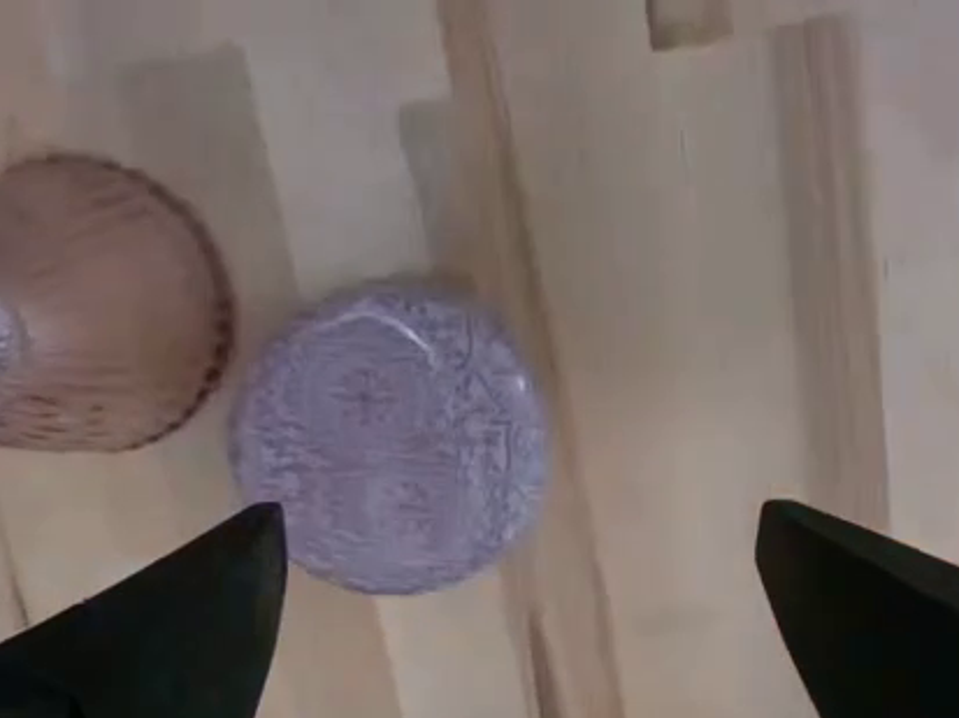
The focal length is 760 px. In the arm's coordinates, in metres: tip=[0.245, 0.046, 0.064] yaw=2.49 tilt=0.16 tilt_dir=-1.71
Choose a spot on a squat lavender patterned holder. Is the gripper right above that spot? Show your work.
Squat lavender patterned holder: at (388, 421)
Where the gripper would land: (537, 436)
Offset right in the image ≈ -0.033 m
Offset up in the image ≈ 0.002 m
Image right, in the arm's axes = (cos(yaw), sin(yaw)) = (cos(2.49), sin(2.49)) = (-0.795, 0.606)
Image up, in the arm's axes = (-sin(yaw), cos(yaw)) = (-0.606, -0.795)
Move = offset right × image right + offset up × image up = -0.033 × (-0.795, 0.606) + 0.002 × (-0.606, -0.795) = (0.025, -0.022) m
New position = tip + move = (0.245, 0.046) + (0.025, -0.022) = (0.270, 0.024) m
Distance to move = √(0.025² + (-0.022)²) = 0.033 m
Lined up (within 0.02 m)? 0.033 ≥ 0.02, so no
